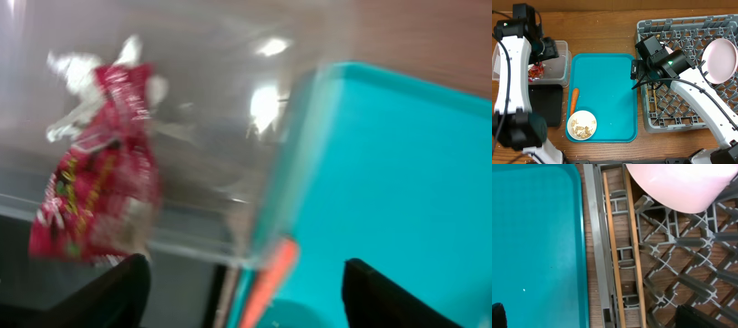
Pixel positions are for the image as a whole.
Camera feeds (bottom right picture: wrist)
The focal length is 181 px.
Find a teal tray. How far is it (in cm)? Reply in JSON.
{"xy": [498, 231], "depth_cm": 29.7}
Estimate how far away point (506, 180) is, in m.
0.291
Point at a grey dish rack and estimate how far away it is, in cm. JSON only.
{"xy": [698, 286], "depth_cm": 19.7}
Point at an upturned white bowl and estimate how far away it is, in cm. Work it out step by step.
Pixel: (681, 176)
Edges: (635, 181), (730, 181)
Apparent span = 730 - 635 = 95 px
Actual span ≈ 8.8 cm
Depth = focal length · actual span / apparent span = 181 · 8.8 / 95 = 16.8 cm
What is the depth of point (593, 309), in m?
0.287
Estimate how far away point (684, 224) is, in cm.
25.9
